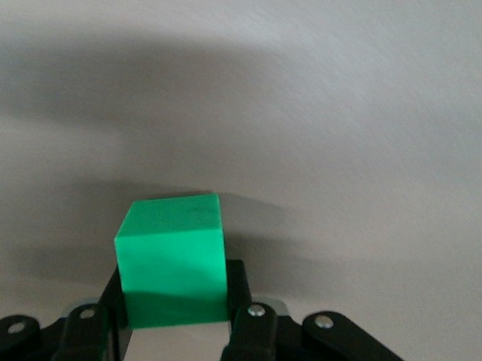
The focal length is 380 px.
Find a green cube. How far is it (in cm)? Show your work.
Position in the image: (170, 238)
Opposite edges: (165, 199), (177, 323)
Span in pixels = √((177 − 165)² + (323 − 199)²) = 125 px
Physical span ≈ 4.6 cm
Depth = focal length × physical span ÷ span in pixels = 380 × 4.6 ÷ 125 = 14.0 cm
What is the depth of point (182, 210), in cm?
14.6
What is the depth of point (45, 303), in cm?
17.4
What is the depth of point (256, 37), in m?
0.15
